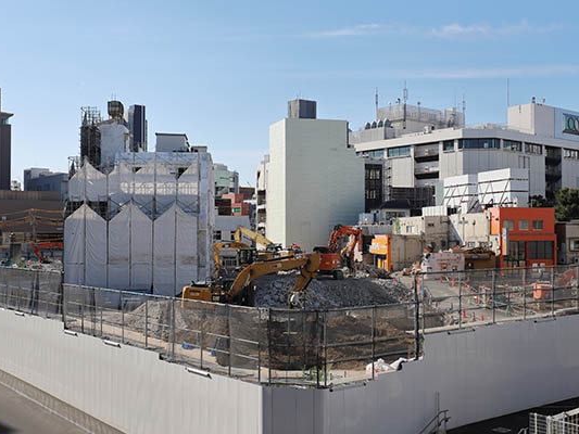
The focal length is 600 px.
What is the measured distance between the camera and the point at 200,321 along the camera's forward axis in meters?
16.0

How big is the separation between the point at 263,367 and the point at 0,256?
5748cm

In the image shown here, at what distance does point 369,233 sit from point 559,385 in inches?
1940

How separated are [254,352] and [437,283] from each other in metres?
7.56

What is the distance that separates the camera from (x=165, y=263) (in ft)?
134

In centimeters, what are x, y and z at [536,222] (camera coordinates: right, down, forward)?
(2097, 51, 5088)

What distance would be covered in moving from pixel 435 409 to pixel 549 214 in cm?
3910

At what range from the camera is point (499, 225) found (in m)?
50.4

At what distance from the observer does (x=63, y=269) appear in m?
40.4

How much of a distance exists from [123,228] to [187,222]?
4328mm

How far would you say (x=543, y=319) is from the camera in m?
21.0

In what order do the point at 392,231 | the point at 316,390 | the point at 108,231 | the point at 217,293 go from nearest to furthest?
the point at 316,390
the point at 217,293
the point at 108,231
the point at 392,231

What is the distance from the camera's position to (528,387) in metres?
20.3

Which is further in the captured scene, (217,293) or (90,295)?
(217,293)

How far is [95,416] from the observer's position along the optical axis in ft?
65.4

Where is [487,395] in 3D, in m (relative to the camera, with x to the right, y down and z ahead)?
(6.30, 5.69, 19.07)

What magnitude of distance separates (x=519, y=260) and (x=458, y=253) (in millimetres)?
6105

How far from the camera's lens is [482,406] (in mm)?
18919

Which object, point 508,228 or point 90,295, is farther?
point 508,228

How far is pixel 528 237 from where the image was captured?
50.5m

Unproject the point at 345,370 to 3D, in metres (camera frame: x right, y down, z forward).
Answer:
(1.38, 3.76, 14.69)

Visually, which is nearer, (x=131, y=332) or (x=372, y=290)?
(x=131, y=332)

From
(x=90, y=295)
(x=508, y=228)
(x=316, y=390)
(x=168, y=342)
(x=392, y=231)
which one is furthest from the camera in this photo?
(x=392, y=231)
